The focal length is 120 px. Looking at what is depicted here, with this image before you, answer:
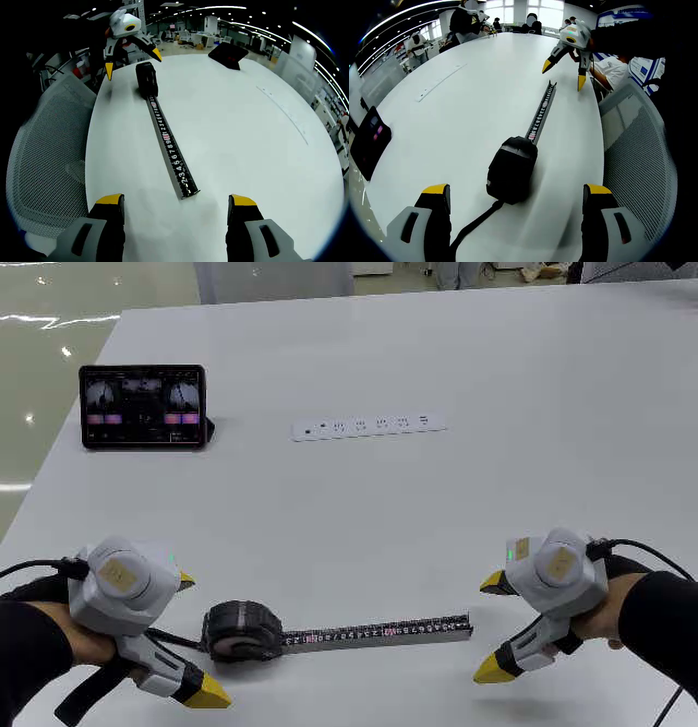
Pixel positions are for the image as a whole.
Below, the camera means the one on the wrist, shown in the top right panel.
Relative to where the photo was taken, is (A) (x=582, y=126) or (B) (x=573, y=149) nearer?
(B) (x=573, y=149)

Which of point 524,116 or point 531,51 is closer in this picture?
point 524,116

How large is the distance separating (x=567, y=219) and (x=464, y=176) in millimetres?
197

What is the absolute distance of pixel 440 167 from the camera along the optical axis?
0.588ft

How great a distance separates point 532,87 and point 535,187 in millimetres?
284

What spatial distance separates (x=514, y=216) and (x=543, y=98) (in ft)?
0.891

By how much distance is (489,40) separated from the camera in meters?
0.843

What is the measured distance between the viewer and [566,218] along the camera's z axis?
0.146m

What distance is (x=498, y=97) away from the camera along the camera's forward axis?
300 mm

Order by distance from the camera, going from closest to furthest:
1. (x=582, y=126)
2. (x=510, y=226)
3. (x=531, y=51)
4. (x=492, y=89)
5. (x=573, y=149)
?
(x=510, y=226) → (x=573, y=149) → (x=582, y=126) → (x=492, y=89) → (x=531, y=51)

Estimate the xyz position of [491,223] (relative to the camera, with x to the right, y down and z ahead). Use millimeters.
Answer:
(-45, 139, 134)

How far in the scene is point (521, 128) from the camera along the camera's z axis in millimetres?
247

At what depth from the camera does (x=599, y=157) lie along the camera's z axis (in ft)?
0.700

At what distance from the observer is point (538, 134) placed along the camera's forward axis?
0.229 meters

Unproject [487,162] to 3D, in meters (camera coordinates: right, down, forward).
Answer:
(-0.059, 0.053, 0.198)

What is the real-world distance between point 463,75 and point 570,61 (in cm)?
60.0

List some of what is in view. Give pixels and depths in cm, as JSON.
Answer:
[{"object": "thin black strap", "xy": [477, 224], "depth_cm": 12.7}]

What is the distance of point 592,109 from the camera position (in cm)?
30.2
